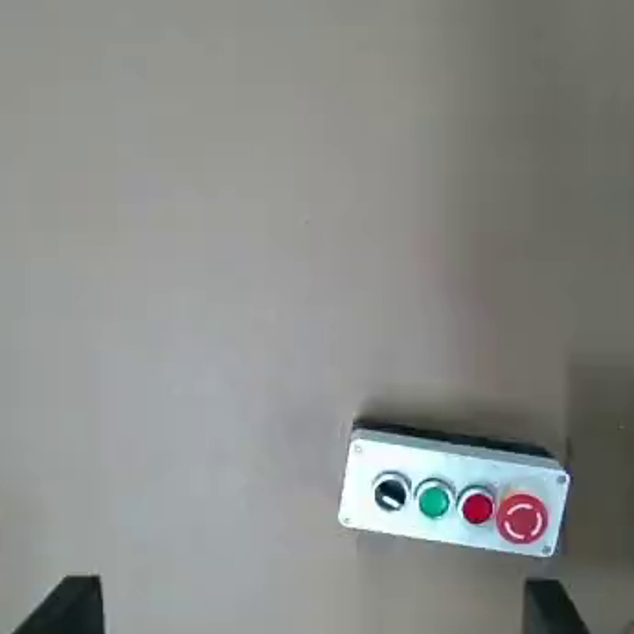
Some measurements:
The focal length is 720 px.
Which side of the frame should the control box located at (489,495) be slid toward to align with the gripper? Answer: left
Toward the control box located at (489,495), how far does the round red button located at (522,519) need to go in each camera direction: left/right, up/down, forward/back? Answer: left: 0.022 metres, then up: 0.016 metres, then forward: 0.011 metres
